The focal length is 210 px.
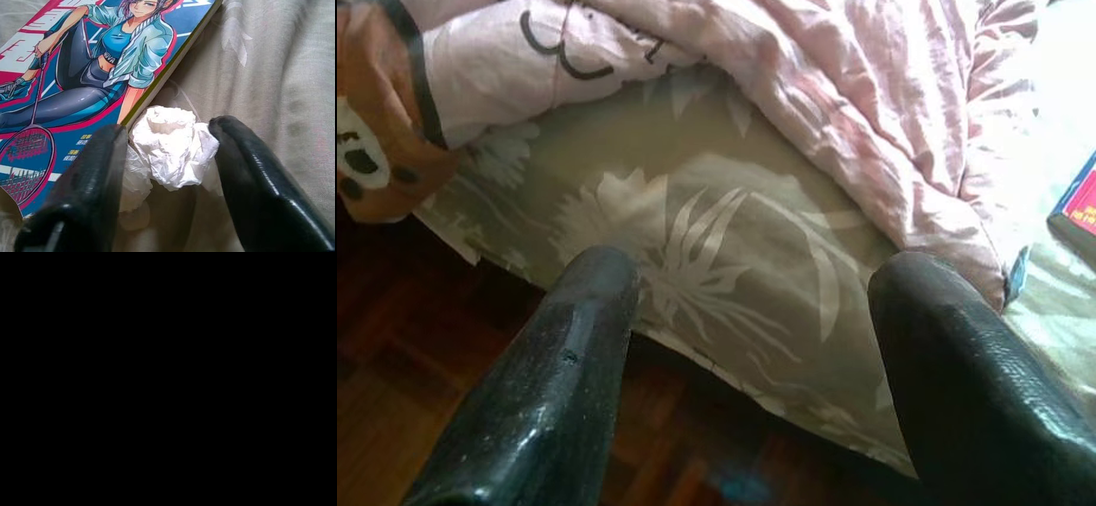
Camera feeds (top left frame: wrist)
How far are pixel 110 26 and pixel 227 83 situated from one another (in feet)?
0.334

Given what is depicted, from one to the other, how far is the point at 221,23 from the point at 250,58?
0.131ft

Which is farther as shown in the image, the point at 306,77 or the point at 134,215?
the point at 306,77

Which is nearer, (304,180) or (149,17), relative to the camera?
(304,180)

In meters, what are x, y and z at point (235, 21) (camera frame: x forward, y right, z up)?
(0.162, 0.054, 0.080)

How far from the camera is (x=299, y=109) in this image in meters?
0.126

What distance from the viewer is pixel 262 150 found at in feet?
0.220

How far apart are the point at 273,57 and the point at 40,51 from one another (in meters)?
0.177

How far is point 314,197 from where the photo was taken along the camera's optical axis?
0.102 metres

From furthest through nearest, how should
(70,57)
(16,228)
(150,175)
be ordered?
(70,57) > (16,228) > (150,175)

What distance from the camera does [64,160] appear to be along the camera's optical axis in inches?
4.46

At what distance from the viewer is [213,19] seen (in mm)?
164

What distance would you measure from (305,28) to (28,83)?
8.19 inches

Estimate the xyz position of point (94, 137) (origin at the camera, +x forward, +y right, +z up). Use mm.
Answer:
(87, -30, -5)

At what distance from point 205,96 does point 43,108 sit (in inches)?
4.22

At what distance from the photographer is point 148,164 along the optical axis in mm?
105

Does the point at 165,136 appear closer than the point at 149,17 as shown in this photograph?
Yes

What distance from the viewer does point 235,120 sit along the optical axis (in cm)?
9.8

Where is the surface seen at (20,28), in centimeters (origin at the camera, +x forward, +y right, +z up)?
(18.4, -12.9, 8.4)

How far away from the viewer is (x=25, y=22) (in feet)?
0.627

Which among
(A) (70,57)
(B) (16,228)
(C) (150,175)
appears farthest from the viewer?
(A) (70,57)

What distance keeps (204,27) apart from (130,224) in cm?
14.6

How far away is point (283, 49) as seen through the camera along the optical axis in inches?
5.79
